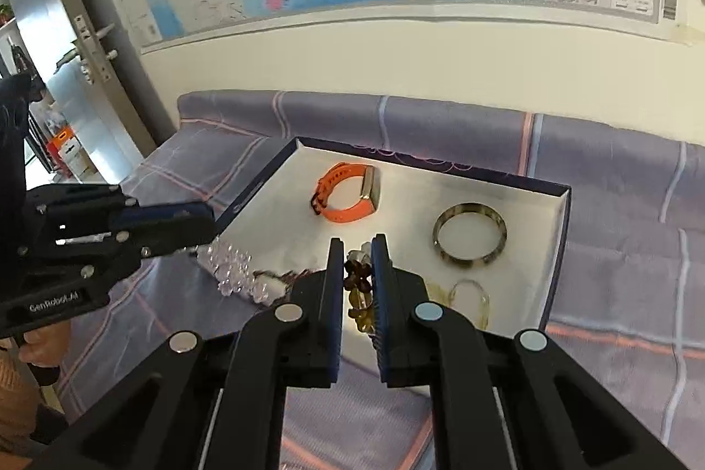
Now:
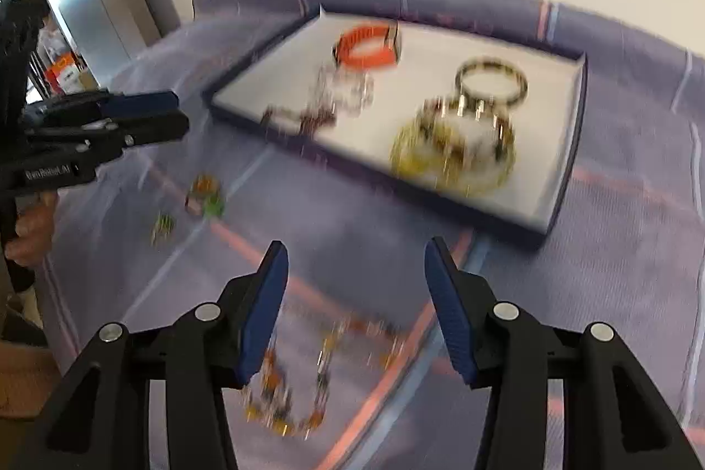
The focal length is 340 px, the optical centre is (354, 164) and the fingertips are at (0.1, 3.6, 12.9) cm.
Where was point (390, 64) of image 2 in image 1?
[368, 215]
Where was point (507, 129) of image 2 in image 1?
[483, 298]
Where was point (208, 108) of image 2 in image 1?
[196, 265]
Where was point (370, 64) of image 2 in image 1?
[348, 218]
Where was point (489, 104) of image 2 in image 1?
[466, 263]
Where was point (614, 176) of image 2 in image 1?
[589, 326]
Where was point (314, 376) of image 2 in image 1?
out of view
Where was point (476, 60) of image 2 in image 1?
[455, 208]
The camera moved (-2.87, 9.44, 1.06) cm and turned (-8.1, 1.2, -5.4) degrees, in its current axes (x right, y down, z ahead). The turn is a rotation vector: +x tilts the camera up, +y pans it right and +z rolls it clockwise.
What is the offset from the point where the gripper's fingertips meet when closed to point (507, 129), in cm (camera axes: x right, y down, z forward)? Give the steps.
Match in image 1: (483, 298)
Lens distortion: too large to triangulate
Depth: about 21.7 cm
Right of the camera: about 10.6 cm
Down from the camera: about -2.4 cm
From the fingertips = (right, down, depth) - fingertips = (10.6, -2.4, 21.7) - (0.1, 3.6, 12.9) = (10.5, -6.0, 8.8) cm
Between the fingers? no
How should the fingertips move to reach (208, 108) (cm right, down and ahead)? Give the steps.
Match in image 1: (196, 265)
Lens distortion: too large to triangulate
Depth: about 29.0 cm
Right of the camera: about -13.5 cm
Down from the camera: about -5.1 cm
From the fingertips = (right, down, depth) - fingertips = (-13.5, -5.1, 29.0) - (0.1, 3.6, 12.9) = (-13.6, -8.7, 16.1) cm
Between the fingers? no
